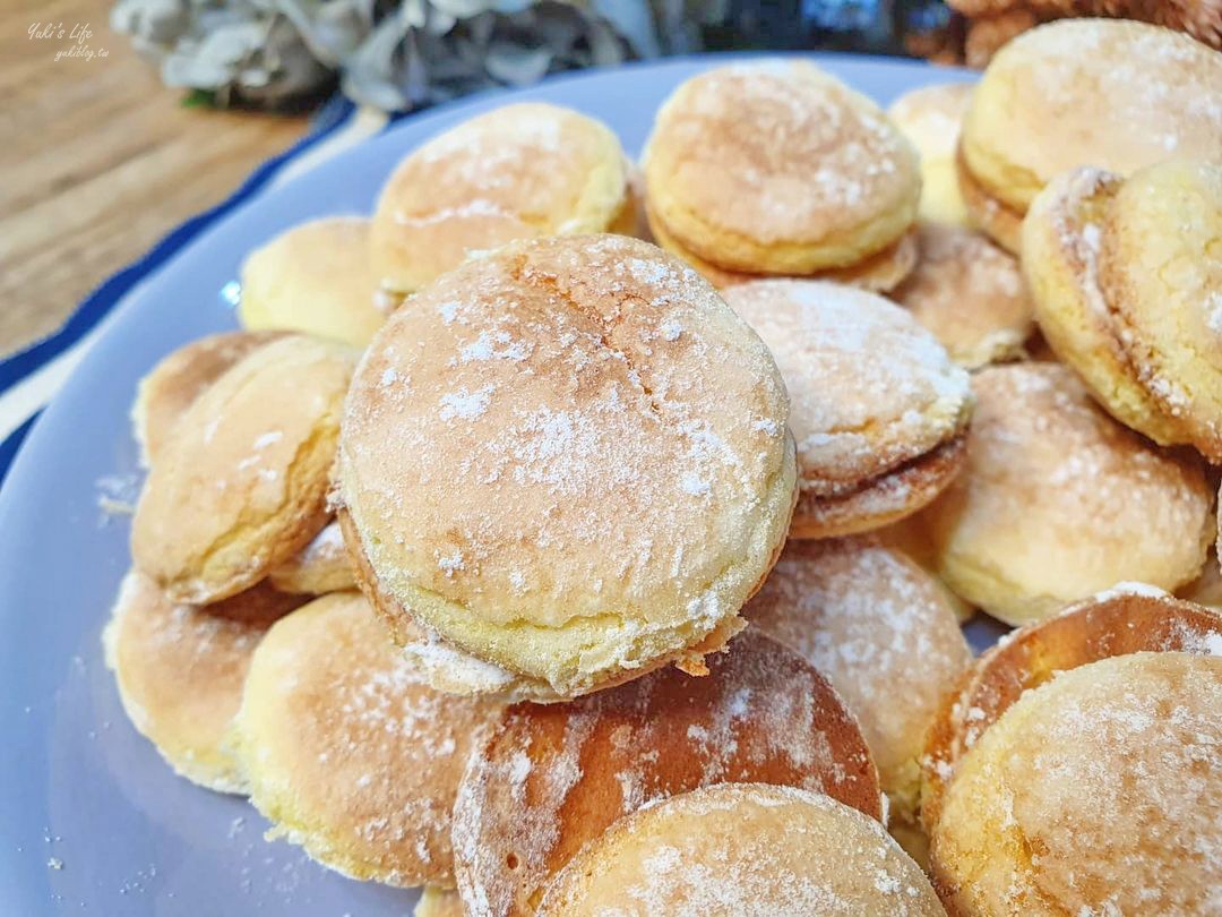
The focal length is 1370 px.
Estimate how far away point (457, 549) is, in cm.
12.9
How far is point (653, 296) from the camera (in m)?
0.143
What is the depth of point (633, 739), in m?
0.146
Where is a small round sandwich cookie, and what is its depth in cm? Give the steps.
Pixel: (569, 462)
Edge pixels: (342, 437), (793, 488)
Size in the image = √((793 - 342)² + (488 - 437)²) = 454 px
Real size ≈ 4.4 cm
Depth = focal length · real size / size in the image = 1370 · 4.4 / 454 = 13.3 cm
